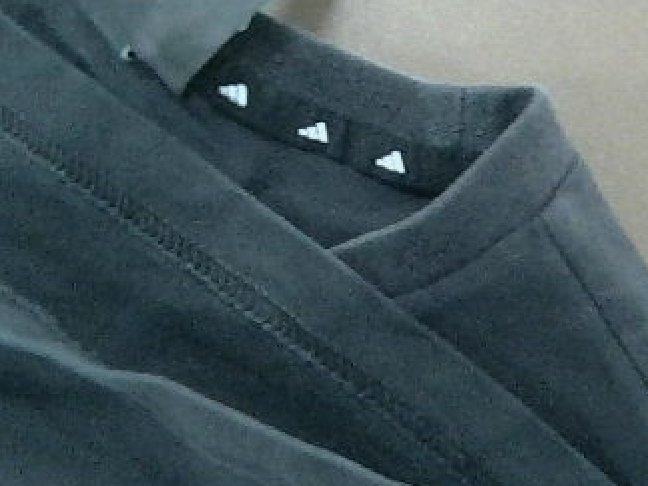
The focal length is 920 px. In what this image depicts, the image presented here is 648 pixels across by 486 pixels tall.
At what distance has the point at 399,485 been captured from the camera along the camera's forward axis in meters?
0.177

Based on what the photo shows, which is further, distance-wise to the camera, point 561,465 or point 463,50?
point 463,50

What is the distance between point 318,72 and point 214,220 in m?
0.038

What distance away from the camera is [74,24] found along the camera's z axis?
213 millimetres

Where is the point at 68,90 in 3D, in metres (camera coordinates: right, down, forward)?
(-0.054, -0.033, 0.204)

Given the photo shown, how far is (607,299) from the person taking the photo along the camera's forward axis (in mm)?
179

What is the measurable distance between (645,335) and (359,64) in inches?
3.20

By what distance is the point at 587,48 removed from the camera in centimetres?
19.7

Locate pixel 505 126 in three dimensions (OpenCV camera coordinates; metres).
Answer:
(0.037, -0.024, 0.186)

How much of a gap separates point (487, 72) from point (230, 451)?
0.097m

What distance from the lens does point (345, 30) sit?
208 millimetres

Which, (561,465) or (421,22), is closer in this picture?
(561,465)

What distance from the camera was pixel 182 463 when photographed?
7.49 inches

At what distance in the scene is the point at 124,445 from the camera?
0.637ft

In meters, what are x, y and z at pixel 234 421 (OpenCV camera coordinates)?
(-0.018, 0.035, 0.185)

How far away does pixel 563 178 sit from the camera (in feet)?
0.588

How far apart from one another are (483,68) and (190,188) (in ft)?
0.225

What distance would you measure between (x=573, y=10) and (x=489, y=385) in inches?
3.30

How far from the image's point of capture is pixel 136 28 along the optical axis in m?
0.204

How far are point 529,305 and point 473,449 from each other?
32 mm
